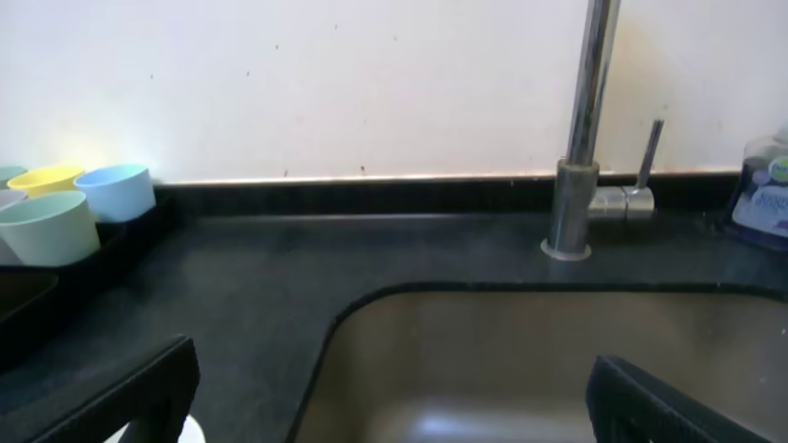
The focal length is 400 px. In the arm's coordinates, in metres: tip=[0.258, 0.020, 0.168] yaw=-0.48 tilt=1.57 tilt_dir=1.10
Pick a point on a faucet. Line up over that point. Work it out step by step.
Faucet: pixel (585, 147)
Going straight down, the gripper lands: below the image
Error right in the image ≈ 0.163 m
Error up in the image ≈ 0.287 m
Image right, in the arm's axes = (cos(yaw), sin(yaw)) = (cos(-0.48), sin(-0.48)) = (0.887, -0.462)
Image up, in the arm's axes = (-sin(yaw), cos(yaw)) = (0.462, 0.887)
Move = error right × image right + error up × image up = 0.163 × (0.887, -0.462) + 0.287 × (0.462, 0.887) = (0.277, 0.179) m
Goal = tip + move = (0.258, 0.020) + (0.277, 0.179) = (0.535, 0.199) m
Distance to move = √(0.277² + 0.179²) = 0.330 m
Lined up already (within 0.02 m)? 0.330 ≥ 0.02, so no
